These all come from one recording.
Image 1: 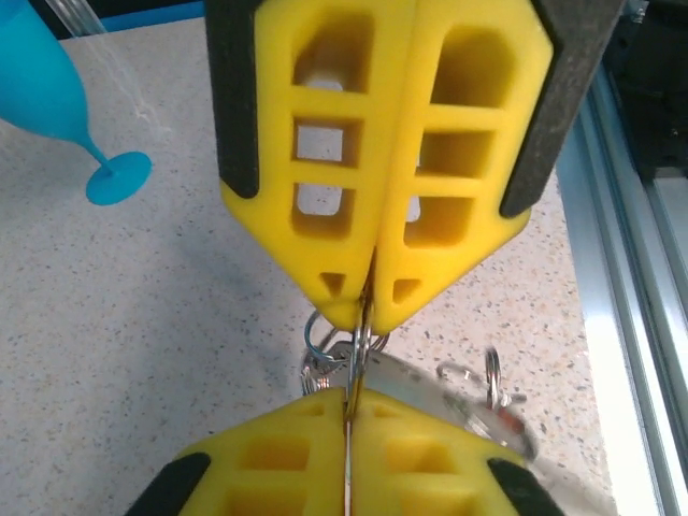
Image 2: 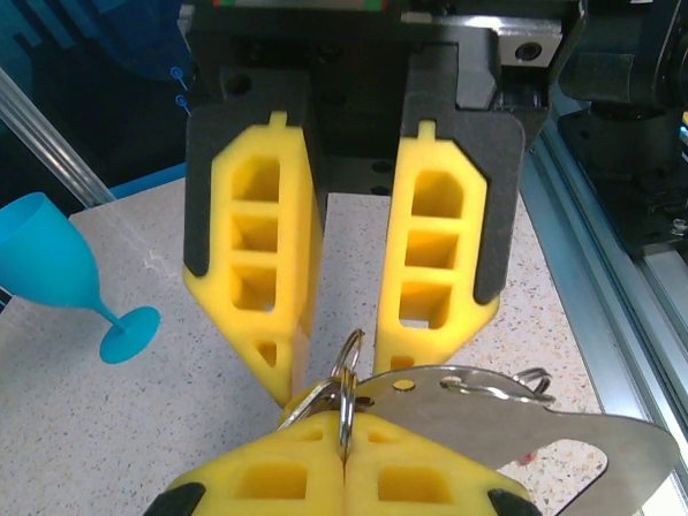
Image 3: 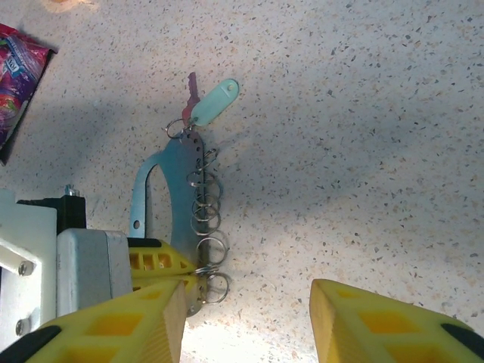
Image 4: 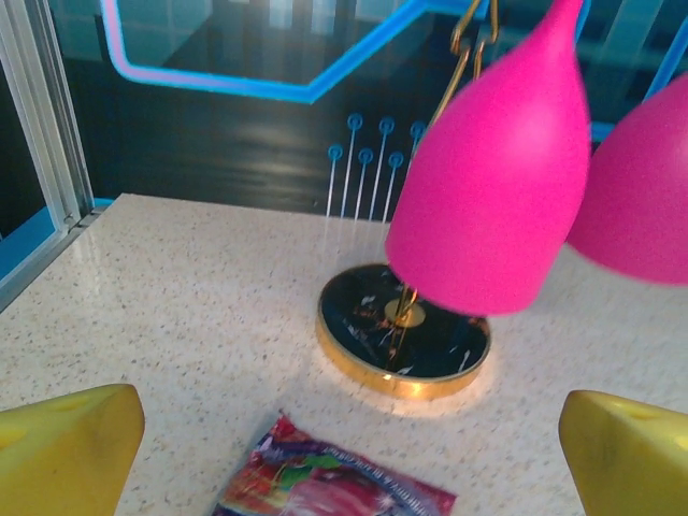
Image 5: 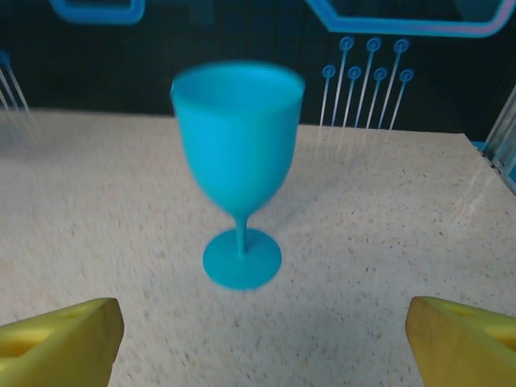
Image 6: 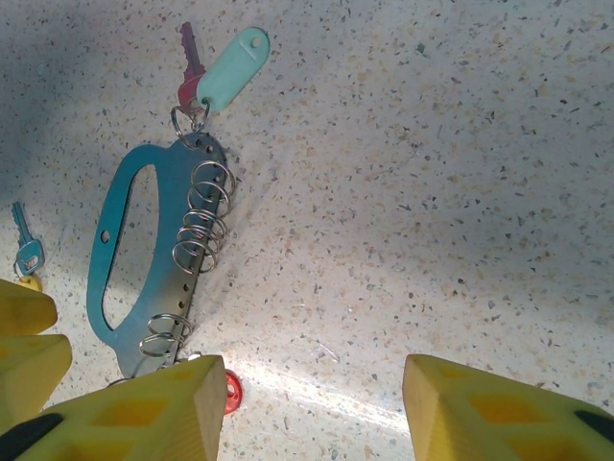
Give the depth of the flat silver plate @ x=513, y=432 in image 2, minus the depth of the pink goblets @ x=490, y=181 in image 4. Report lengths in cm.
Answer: -6.8
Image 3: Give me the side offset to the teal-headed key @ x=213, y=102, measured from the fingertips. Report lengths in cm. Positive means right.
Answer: -2.8
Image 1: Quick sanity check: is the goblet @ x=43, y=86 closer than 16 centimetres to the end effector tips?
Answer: Nope
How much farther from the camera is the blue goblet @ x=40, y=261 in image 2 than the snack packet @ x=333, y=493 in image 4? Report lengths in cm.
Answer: 14.8
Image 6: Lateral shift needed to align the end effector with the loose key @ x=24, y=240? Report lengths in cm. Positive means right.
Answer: -20.0
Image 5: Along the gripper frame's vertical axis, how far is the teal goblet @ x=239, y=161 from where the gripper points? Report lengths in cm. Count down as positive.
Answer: -0.8
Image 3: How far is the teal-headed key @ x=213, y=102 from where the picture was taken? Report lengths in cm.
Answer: 25.3
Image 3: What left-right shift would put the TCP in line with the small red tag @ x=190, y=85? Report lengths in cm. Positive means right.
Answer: -5.0
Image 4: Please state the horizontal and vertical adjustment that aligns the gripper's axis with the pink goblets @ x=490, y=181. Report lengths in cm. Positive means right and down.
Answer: [+5.5, -2.4]
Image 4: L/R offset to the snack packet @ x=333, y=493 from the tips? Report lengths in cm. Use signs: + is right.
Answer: -0.8
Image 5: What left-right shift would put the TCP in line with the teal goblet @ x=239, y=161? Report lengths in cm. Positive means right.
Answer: -1.3
